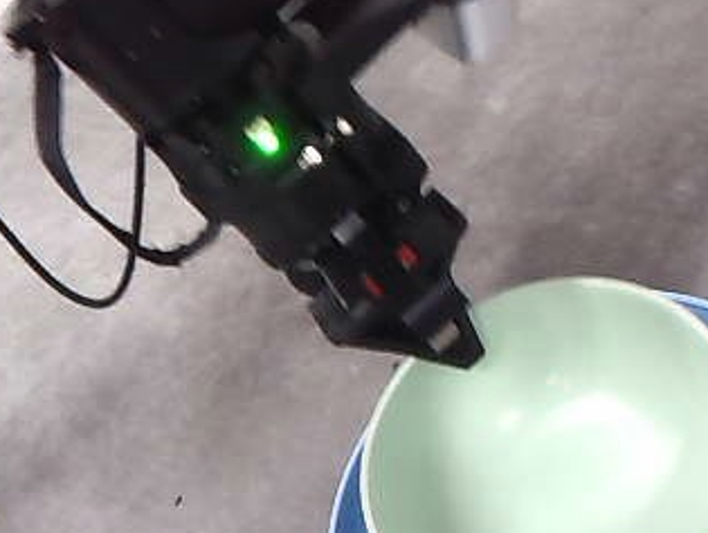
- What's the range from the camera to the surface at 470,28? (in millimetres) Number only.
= 296
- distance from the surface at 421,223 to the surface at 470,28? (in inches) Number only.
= 2.7
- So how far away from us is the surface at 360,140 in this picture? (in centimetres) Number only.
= 31.4
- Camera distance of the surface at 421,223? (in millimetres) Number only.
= 336
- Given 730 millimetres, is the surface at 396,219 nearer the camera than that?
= Yes
